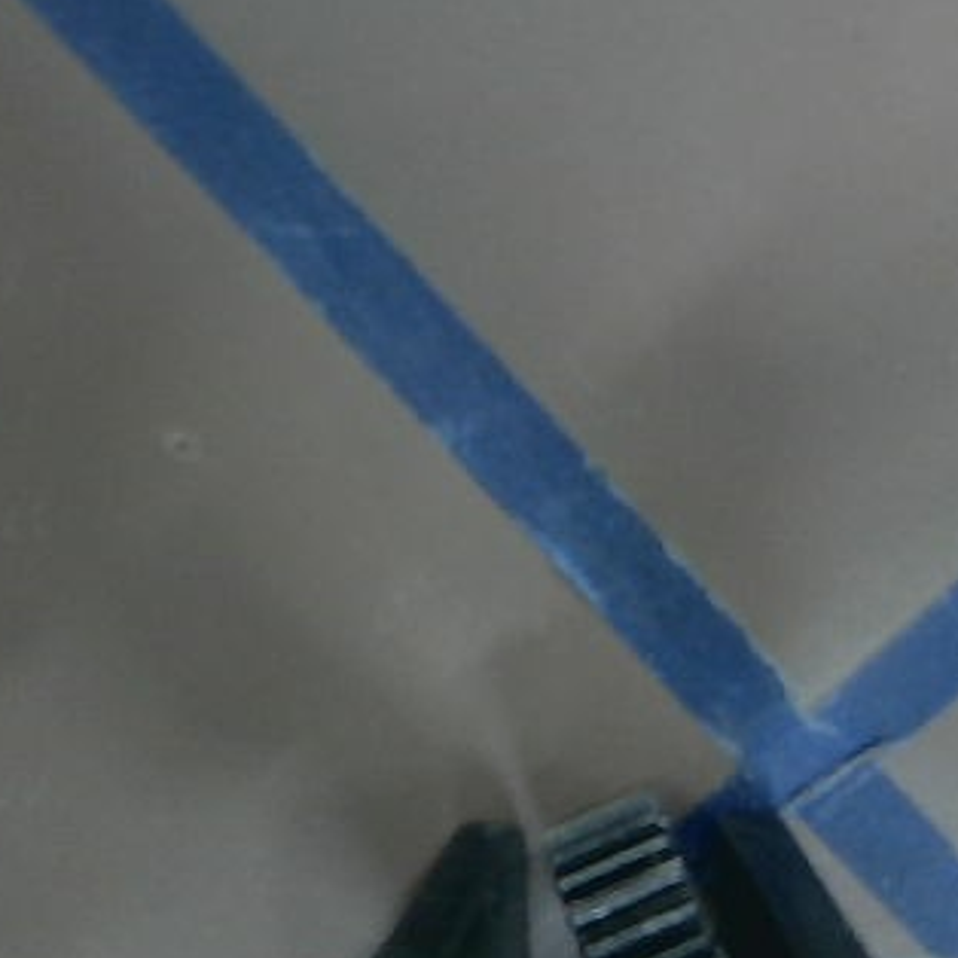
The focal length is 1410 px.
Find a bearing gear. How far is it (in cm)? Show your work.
Location: (636, 925)
Opposite edges: (577, 946), (699, 897)
Size in the image = √((699 − 577)² + (946 − 897)²) = 131 px
Physical size ≈ 1.3 cm
Distance from the camera = focal length × physical size / size in the image = 1410 × 1.3 / 131 = 14.0 cm
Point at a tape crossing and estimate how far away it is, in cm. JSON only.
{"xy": [785, 752], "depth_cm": 15.1}
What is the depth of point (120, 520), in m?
0.143
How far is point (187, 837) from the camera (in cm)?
14.8
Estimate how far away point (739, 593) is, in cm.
14.8
